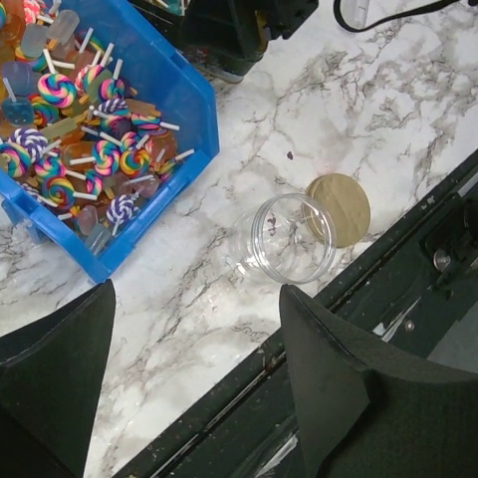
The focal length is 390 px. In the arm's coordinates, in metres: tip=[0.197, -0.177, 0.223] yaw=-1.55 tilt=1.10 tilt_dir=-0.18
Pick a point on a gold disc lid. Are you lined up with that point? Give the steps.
Gold disc lid: at (343, 209)
Spot straight below the gripper: (119, 306)
Offset right in the picture ≈ 0.237 m
Offset up in the picture ≈ 0.108 m
Picture right, in the arm's axes = (cos(yaw), sin(yaw)) = (cos(-1.55), sin(-1.55)) = (0.021, -1.000)
Picture up, in the arm's axes = (-sin(yaw), cos(yaw)) = (1.000, 0.021)
Move = offset right × picture right + offset up × picture up = 0.237 × (0.021, -1.000) + 0.108 × (1.000, 0.021) = (0.113, -0.235) m
New position = tip + move = (0.197, -0.177) + (0.113, -0.235) = (0.310, -0.412) m
Length of the move = √(0.113² + (-0.235)²) = 0.261 m
Lined up (within 0.02 m)? 0.261 ≥ 0.02, so no
